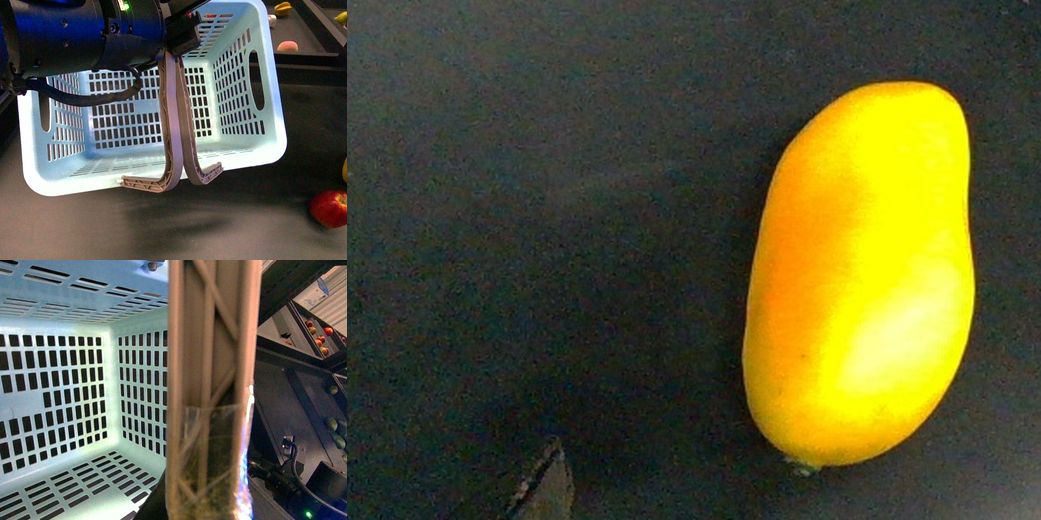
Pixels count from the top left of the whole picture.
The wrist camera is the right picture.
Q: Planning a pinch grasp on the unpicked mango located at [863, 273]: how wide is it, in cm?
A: 5.8 cm
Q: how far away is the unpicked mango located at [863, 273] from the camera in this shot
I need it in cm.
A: 16.7 cm
